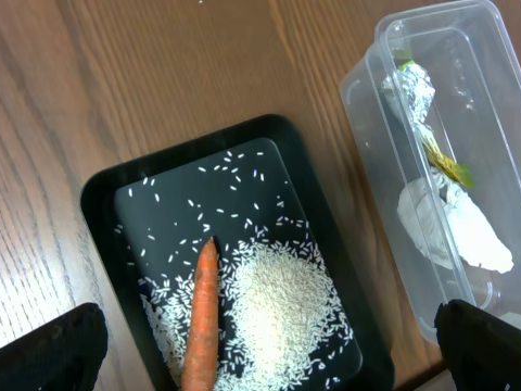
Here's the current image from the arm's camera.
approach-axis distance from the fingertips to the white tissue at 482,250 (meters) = 0.215
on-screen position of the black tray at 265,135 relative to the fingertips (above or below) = above
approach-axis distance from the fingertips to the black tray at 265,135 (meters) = 0.255
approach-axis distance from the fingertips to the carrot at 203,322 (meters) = 0.144
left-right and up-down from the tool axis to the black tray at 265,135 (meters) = 0.003 to the left, 0.024 down
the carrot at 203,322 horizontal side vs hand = left
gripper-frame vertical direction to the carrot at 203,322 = down
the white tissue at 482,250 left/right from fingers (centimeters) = 21.0 to the right
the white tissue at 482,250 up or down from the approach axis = down
